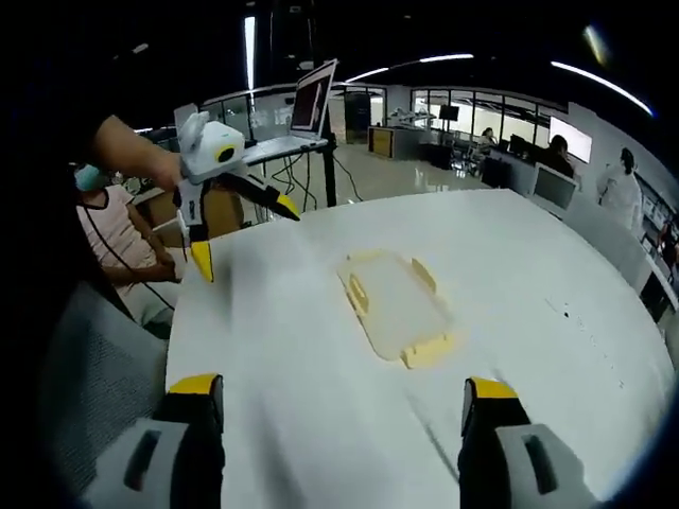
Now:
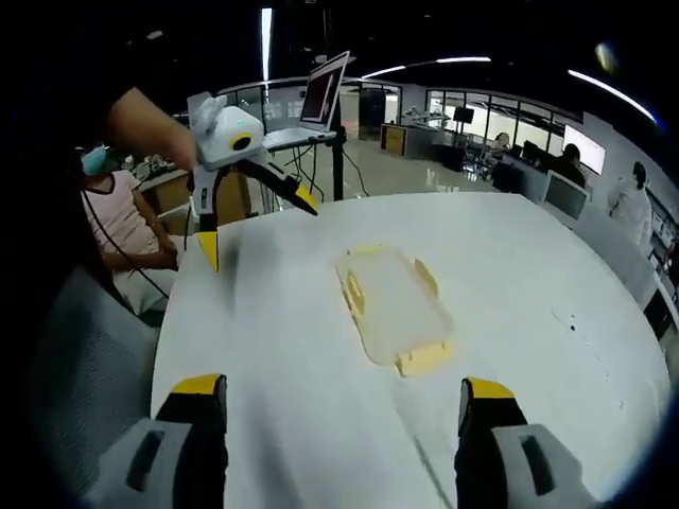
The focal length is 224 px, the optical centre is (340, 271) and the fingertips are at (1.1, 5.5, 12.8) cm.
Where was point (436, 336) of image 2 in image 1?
[437, 330]
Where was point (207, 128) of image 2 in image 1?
[192, 143]
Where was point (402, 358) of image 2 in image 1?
[407, 352]
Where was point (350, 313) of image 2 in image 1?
[355, 313]
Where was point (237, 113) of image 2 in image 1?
[219, 128]
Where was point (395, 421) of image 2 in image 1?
[405, 410]
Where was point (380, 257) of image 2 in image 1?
[380, 260]
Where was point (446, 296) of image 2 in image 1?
[444, 292]
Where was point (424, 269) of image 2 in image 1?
[422, 269]
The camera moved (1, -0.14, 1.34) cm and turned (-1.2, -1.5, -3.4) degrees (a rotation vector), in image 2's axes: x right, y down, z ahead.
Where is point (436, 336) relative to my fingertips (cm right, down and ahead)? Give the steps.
In image 1: (437, 330)
Lens distortion: small
With the camera's turn undone = (437, 330) rotated by (1.2, 1.5, 3.4) degrees = (440, 332)
Disparity in x = 440 - 436 = 4 px, too small to triangulate
Estimated depth ≈ 22.8 cm
Right of the camera ≈ 10.7 cm
Down from the camera ≈ 7.3 cm
Offset = (right, down, depth) - fingertips = (10.7, 7.3, 22.8) - (1.1, 5.5, 12.8) = (9.6, 1.8, 10.0) cm
If I closed now, would that point be between the fingertips? no
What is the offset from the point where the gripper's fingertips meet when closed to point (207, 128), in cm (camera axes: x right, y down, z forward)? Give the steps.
In image 1: (192, 143)
Lens distortion: too large to triangulate
Estimated depth ≈ 17.3 cm
Right of the camera ≈ -14.4 cm
Down from the camera ≈ -15.5 cm
Offset = (right, down, depth) - fingertips = (-14.4, -15.5, 17.3) - (1.1, 5.5, 12.8) = (-15.5, -21.0, 4.5) cm
If I closed now, would that point be between the fingertips? no
